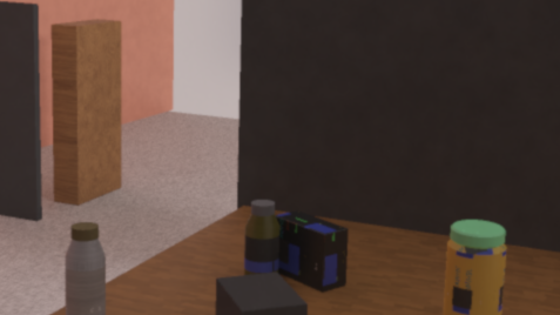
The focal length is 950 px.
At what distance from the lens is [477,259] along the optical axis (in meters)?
0.976

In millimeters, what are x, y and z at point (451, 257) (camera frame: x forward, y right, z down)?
(996, 179, 105)

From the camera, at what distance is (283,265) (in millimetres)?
1245

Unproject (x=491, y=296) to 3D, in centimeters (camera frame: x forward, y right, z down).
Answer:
(98.8, 21.9, 14.4)

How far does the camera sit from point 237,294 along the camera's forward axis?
990 mm

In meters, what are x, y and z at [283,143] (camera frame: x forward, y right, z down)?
(1.509, 0.006, -0.021)

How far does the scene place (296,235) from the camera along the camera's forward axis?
1.217m

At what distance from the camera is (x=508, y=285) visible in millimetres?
1232

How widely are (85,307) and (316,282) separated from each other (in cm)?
28.9

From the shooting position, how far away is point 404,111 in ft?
4.650

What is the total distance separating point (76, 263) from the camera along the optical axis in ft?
3.477

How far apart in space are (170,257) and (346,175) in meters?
0.321

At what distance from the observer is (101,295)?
42.53 inches

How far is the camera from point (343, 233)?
1.195 m
